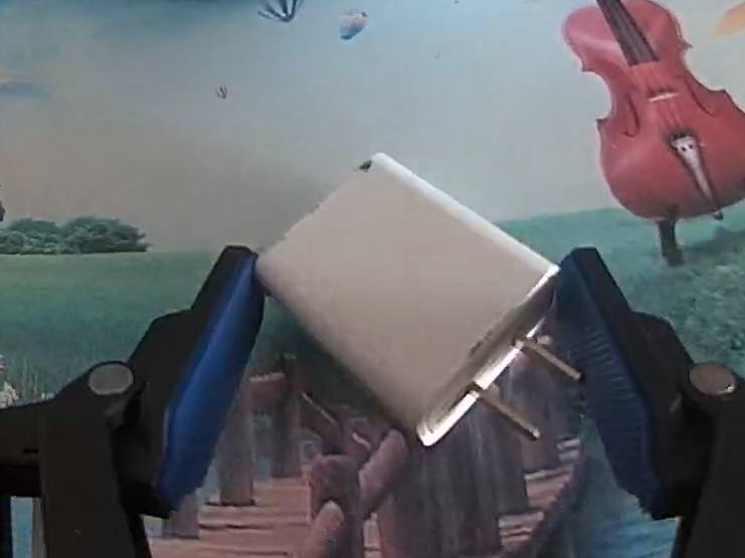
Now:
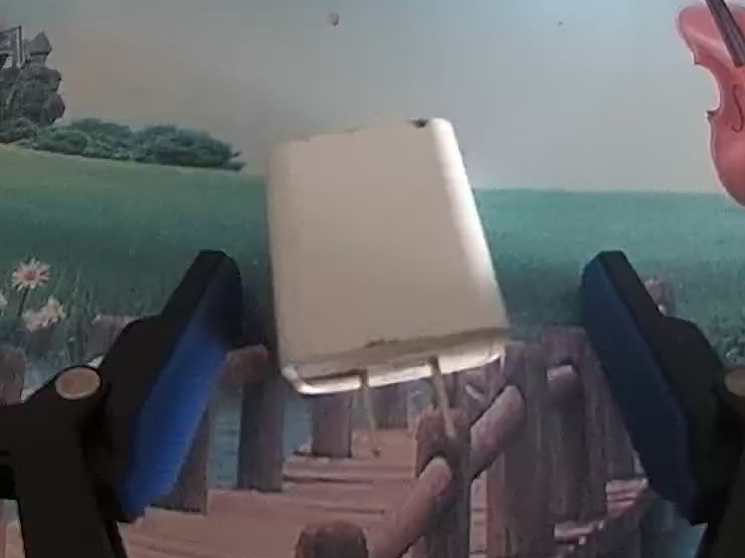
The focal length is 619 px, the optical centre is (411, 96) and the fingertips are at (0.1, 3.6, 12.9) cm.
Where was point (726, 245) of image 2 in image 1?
[620, 262]
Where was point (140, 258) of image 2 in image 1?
[72, 341]
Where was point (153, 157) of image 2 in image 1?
[76, 248]
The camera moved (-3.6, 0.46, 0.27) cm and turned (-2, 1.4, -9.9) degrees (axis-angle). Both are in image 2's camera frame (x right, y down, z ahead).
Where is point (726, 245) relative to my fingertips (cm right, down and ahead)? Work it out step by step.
Same point in image 1: (620, 262)
Lens distortion: too large to triangulate
Depth by eye ≈ 12.5 cm
Right of the camera ≈ 7.2 cm
Down from the camera ≈ 3.4 cm
Offset = (right, down, depth) - fingertips = (7.2, 3.4, 12.5) - (0.1, 3.6, 12.9) = (7.1, -0.2, -0.4) cm
Between the fingers? no
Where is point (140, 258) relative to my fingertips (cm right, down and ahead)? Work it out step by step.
Same point in image 1: (72, 341)
Lens distortion: too large to triangulate
Depth by eye ≈ 12.5 cm
Right of the camera ≈ -6.0 cm
Down from the camera ≈ 3.6 cm
Offset = (right, down, depth) - fingertips = (-6.0, 3.6, 12.5) - (0.1, 3.6, 12.9) = (-6.1, 0.0, -0.4) cm
Between the fingers? no
